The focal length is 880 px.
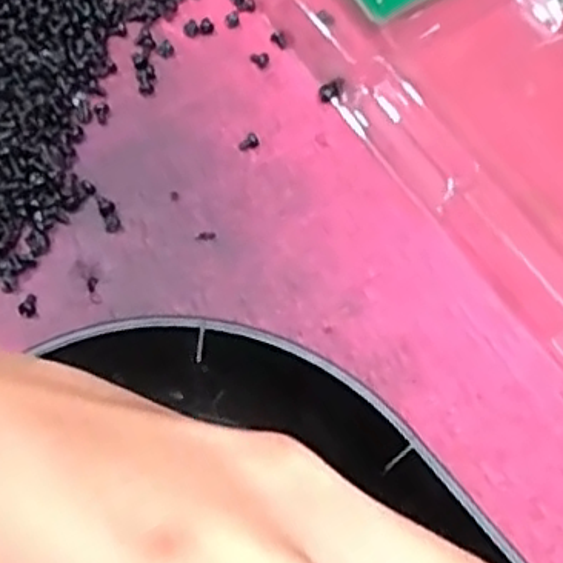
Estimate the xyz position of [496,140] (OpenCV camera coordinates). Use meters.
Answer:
(0.072, -0.048, 0.298)

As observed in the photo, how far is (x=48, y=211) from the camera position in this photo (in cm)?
26.2

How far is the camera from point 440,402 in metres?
0.26

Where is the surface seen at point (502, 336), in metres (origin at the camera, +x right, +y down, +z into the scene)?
(0.065, 0.015, 0.271)

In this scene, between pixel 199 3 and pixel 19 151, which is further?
pixel 199 3

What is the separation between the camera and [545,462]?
10.23 inches

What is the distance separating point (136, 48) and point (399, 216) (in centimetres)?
10.4

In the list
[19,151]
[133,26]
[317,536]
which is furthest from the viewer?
[133,26]

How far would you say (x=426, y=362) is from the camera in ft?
0.87

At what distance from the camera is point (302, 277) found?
0.883ft

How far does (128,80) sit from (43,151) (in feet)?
0.13

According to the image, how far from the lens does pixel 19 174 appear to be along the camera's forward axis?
10.21 inches

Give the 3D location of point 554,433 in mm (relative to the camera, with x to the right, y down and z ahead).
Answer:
(76, 41, 263)

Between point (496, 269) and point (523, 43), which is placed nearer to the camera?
point (496, 269)

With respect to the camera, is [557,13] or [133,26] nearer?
[133,26]

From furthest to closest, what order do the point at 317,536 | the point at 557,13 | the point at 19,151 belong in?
the point at 557,13 → the point at 19,151 → the point at 317,536

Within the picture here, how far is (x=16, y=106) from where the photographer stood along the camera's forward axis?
26.7 cm

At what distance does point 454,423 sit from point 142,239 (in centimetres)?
10.4

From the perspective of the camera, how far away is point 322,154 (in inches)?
11.27

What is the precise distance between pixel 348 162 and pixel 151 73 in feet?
0.24

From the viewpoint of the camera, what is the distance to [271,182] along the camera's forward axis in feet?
0.92

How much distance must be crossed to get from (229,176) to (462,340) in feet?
0.28
